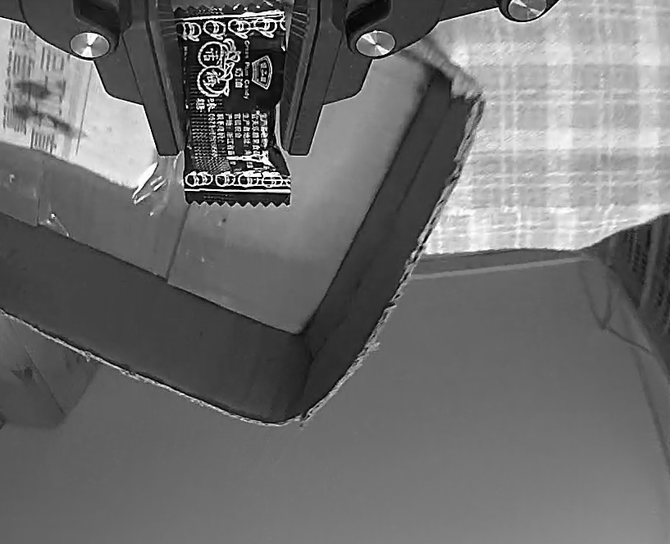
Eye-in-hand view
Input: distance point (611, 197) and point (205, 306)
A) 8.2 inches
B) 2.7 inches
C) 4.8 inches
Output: A
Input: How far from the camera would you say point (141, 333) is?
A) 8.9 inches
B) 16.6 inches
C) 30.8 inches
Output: A
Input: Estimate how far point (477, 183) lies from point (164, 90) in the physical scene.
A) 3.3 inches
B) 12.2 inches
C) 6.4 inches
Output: C
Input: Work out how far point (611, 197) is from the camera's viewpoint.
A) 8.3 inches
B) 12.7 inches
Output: A
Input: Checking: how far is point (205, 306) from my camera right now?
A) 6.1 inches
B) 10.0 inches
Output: B
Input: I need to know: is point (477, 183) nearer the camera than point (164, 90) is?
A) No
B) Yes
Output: A
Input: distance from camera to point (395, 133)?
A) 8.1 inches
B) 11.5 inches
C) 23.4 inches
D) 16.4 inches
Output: A
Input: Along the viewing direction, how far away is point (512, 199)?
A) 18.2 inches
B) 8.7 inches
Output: B
